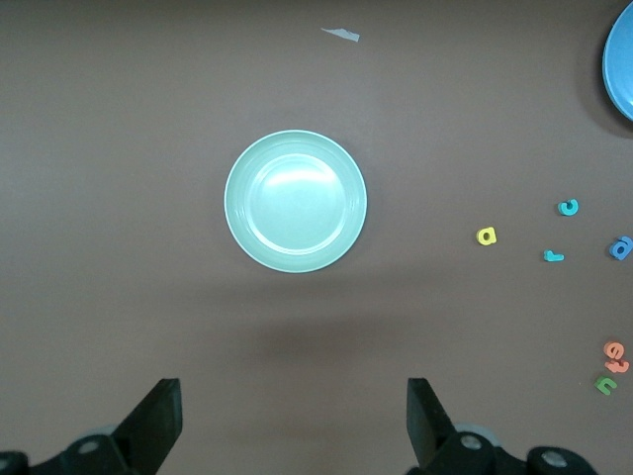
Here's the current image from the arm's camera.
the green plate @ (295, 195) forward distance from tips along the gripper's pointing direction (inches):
15.6
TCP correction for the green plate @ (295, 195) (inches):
1.0 left / 3.7 up
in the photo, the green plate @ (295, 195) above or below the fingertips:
above
